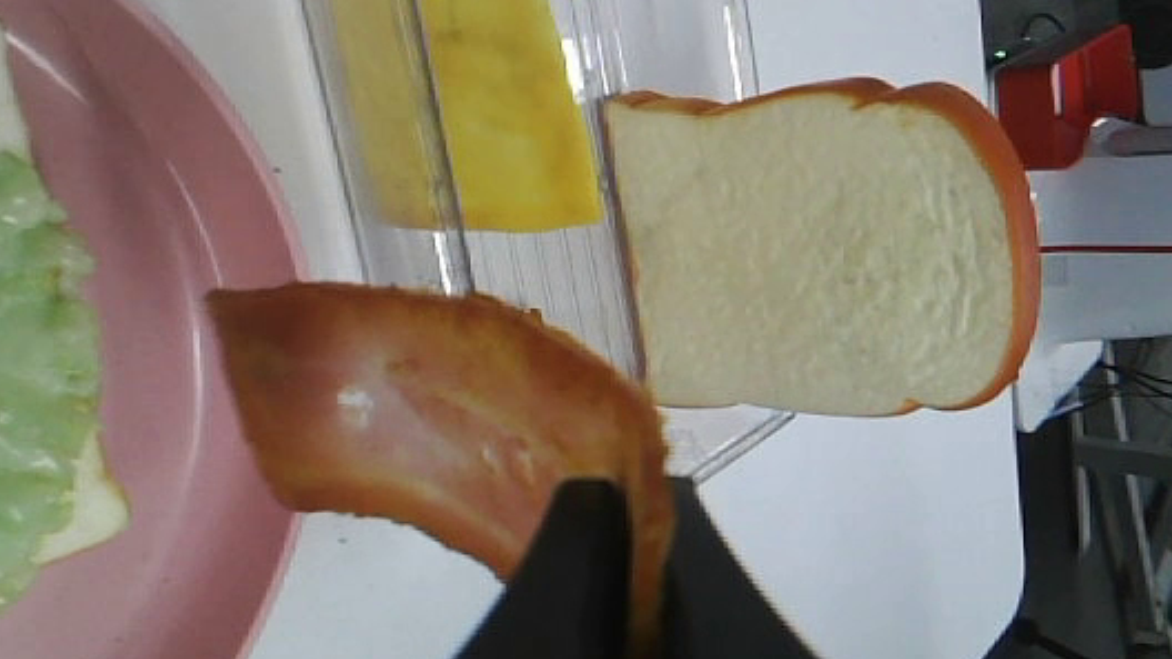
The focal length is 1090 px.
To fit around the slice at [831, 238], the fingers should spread 0.130 m.
